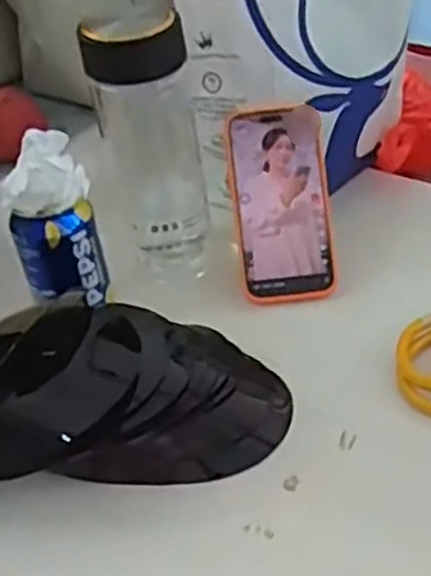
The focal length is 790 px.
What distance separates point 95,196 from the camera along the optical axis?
0.72 meters

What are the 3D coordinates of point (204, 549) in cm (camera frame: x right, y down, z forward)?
(-0.7, 16.6, 49.2)

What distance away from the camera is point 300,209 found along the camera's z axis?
68.7 cm

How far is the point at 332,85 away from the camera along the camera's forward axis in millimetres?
723

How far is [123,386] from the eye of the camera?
52.2 centimetres

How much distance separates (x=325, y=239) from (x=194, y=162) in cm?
12.9

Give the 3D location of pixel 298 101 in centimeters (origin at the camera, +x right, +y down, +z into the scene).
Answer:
(7.4, -16.3, 71.7)

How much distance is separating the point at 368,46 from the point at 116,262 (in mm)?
296

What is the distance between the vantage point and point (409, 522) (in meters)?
0.50

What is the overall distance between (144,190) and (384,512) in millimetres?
340

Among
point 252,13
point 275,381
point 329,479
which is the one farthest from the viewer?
point 252,13

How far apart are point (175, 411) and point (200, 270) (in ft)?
0.72

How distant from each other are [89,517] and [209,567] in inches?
3.49

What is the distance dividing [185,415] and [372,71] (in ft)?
1.25

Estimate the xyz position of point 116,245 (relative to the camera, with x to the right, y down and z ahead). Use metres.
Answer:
(-0.089, -0.037, 0.734)

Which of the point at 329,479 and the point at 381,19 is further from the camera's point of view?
the point at 381,19

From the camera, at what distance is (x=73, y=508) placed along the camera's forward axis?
0.52 m

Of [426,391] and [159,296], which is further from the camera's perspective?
[159,296]

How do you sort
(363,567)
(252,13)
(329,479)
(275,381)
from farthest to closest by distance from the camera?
1. (252,13)
2. (275,381)
3. (329,479)
4. (363,567)

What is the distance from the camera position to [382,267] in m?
0.70

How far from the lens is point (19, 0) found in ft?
2.70

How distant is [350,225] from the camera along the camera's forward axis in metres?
0.74

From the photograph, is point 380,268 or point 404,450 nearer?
point 404,450
